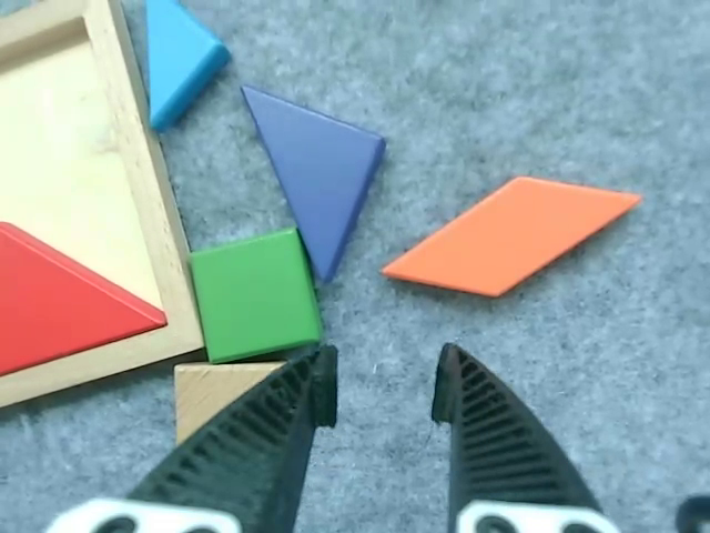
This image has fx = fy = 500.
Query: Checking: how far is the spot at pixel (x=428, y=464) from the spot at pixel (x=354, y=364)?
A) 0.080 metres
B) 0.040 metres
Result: B) 0.040 metres
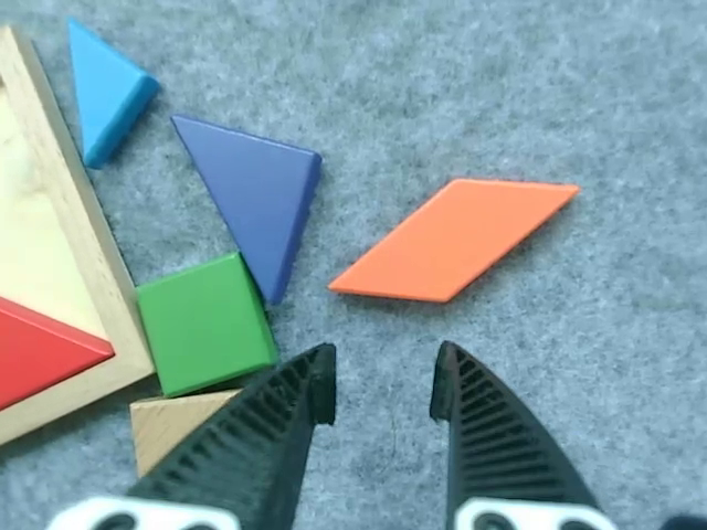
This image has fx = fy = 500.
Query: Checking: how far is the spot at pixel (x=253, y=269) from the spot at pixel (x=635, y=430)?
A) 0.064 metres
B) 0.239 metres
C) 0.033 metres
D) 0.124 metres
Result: D) 0.124 metres
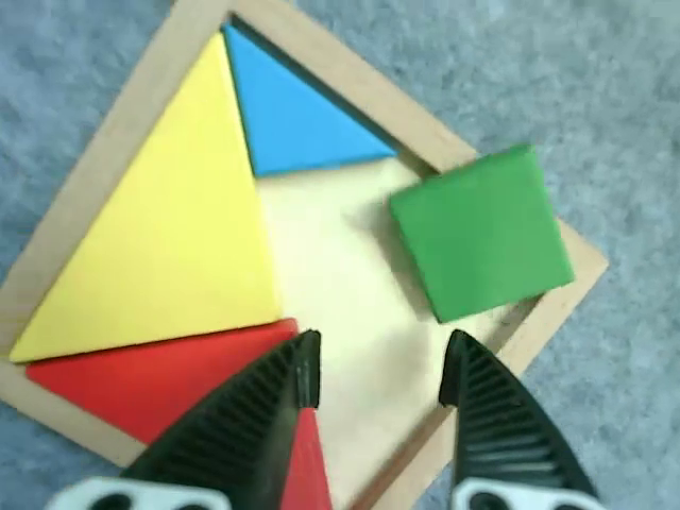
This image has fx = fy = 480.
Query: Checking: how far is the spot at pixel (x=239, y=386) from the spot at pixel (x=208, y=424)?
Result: 0.012 metres.
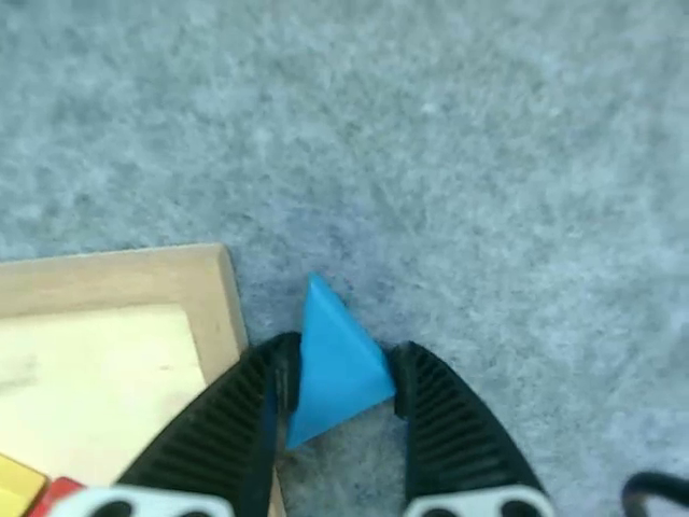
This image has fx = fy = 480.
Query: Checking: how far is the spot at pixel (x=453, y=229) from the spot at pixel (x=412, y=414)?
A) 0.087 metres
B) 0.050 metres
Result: B) 0.050 metres
